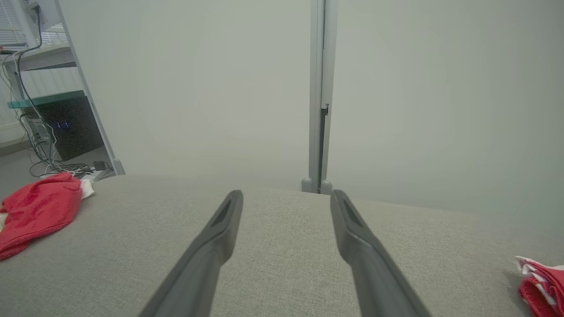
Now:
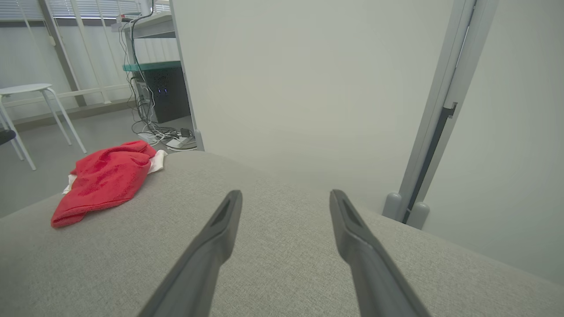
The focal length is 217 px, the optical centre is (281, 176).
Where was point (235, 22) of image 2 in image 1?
[142, 52]
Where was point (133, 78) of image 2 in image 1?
[23, 115]
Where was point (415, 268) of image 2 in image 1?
[309, 211]
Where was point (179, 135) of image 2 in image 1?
[92, 169]
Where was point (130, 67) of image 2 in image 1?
[18, 104]
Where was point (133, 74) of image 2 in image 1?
[22, 111]
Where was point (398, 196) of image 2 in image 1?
[309, 179]
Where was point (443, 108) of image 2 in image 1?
[321, 109]
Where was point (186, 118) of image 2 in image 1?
[97, 150]
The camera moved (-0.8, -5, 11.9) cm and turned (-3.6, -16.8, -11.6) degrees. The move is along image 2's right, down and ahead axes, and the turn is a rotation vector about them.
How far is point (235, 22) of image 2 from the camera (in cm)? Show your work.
Match in image 1: (142, 52)
Lens distortion: small
Without the rotation = (142, 52) rotated by (3.6, 16.8, 11.6) degrees = (241, 31)
Parallax in y = 31 - 22 = 9 px, too small to triangulate
Estimated depth ≈ 72.6 cm
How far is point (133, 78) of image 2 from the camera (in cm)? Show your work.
Match in image 1: (23, 115)
Lens distortion: too large to triangulate
Estimated depth ≈ 189.2 cm
